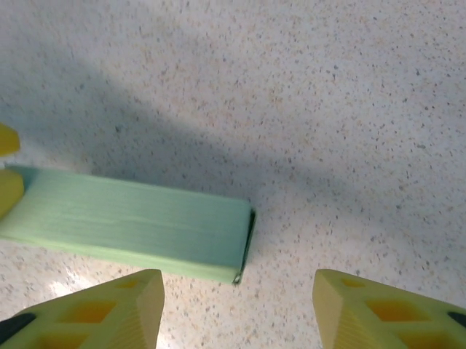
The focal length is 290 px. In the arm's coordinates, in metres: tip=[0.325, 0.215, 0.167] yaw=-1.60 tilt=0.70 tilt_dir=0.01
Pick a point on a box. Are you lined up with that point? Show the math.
Box: at (131, 222)
Spot straight below the gripper: (240, 272)
Error right in the image ≈ -0.056 m
Error up in the image ≈ 0.024 m
Image right, in the arm's axes = (cos(yaw), sin(yaw)) = (cos(-1.60), sin(-1.60)) = (-0.029, -1.000)
Image up, in the arm's axes = (-sin(yaw), cos(yaw)) = (1.000, -0.029)
Move = error right × image right + error up × image up = -0.056 × (-0.029, -1.000) + 0.024 × (1.000, -0.029) = (0.026, 0.055) m
New position = tip + move = (0.325, 0.215) + (0.026, 0.055) = (0.351, 0.270) m
Distance to move = √(0.026² + 0.055²) = 0.061 m
Lined up (within 0.02 m)? 0.061 ≥ 0.02, so no
